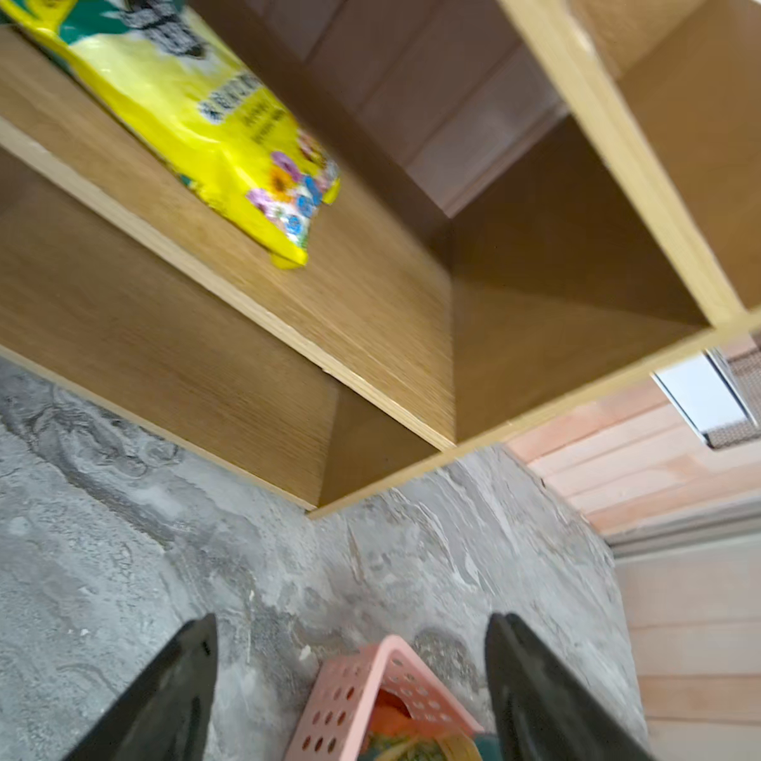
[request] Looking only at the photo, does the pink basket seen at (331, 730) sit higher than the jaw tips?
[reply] No.
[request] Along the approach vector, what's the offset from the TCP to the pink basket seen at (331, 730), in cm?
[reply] Around 8.6 cm.
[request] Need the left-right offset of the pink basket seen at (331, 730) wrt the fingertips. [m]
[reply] Left 0.013 m.
